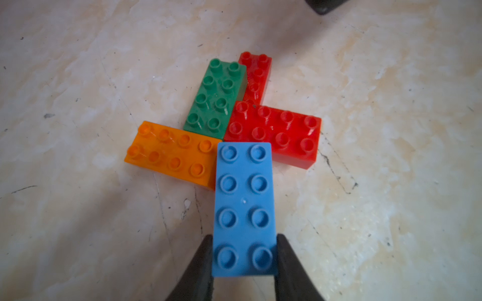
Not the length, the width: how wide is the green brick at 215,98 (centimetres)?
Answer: Around 2.9 cm across.
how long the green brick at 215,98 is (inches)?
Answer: I'd guess 2.3 in.
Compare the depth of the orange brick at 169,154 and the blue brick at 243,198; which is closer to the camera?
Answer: The blue brick, I think.
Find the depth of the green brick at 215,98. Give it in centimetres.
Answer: Close to 12.6 cm.
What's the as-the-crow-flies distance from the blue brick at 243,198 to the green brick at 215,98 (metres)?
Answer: About 0.073 m.
